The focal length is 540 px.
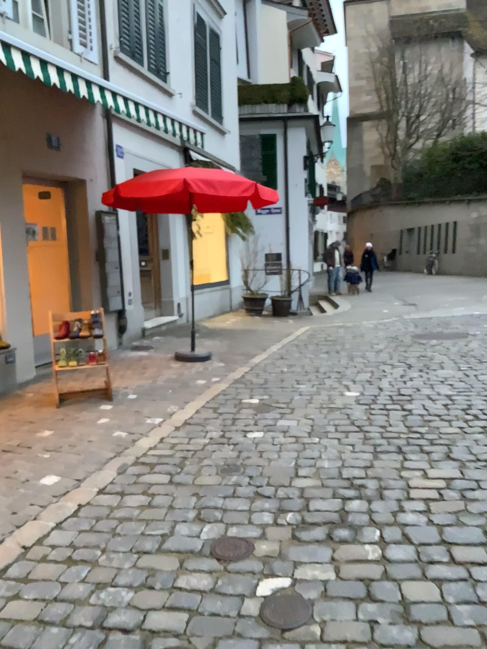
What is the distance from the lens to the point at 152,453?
3.52m

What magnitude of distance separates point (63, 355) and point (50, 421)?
68 centimetres

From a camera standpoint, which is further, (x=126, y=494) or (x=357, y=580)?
(x=126, y=494)

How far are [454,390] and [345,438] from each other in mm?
1458

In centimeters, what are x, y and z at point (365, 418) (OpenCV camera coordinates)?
(91, 74, 401)

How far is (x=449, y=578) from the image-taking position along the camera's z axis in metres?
2.08

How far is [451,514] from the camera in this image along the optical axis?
8.34 ft

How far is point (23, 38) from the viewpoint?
3.40 m

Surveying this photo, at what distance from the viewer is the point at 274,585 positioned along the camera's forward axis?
2.12 m

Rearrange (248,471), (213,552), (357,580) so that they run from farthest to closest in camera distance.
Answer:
(248,471), (213,552), (357,580)

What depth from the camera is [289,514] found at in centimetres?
266

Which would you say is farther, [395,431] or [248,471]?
[395,431]

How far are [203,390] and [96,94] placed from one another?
2593 millimetres

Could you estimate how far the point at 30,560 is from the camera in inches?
93.8

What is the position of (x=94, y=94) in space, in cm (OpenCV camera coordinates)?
(-116, -174, 423)

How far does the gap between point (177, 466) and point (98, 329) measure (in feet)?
6.38

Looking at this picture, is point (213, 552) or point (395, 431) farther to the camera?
point (395, 431)

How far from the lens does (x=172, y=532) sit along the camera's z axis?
256cm

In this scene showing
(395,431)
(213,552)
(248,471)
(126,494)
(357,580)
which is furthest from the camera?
(395,431)

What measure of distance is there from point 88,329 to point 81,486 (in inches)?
78.8

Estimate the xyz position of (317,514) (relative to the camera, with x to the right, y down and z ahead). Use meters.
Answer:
(0.36, 0.96, 2.64)

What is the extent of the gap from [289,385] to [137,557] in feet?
9.04

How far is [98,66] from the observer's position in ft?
14.8
